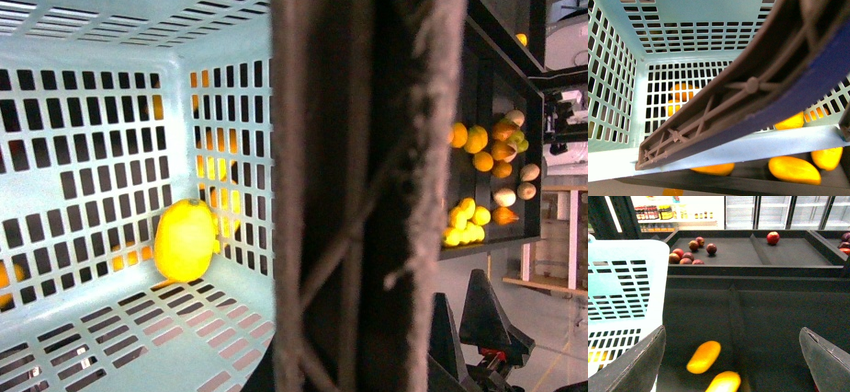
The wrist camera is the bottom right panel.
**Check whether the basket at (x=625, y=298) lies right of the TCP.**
no

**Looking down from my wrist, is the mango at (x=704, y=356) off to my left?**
yes

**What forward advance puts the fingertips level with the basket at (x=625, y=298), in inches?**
8.4 in

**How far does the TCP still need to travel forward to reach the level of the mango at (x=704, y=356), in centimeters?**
23.5 cm

